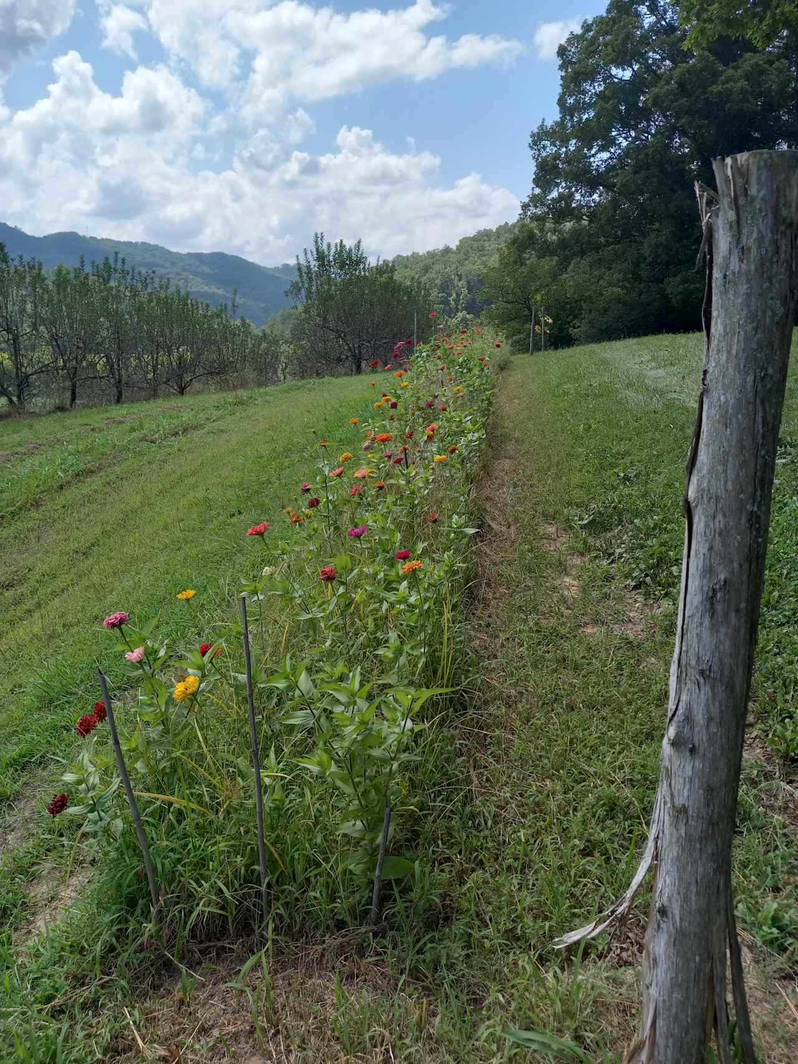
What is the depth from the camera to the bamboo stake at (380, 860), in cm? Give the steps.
Edge pixels: (387, 806), (372, 927)
Physical size across the view ≈ 33.3 cm
Apparent size = √((387 − 372)² + (927 − 806)²) = 122 px
Focal length ≈ 620 px
Depth = focal length × physical size ÷ apparent size = 620 × 33.3 ÷ 122 = 169.2 cm
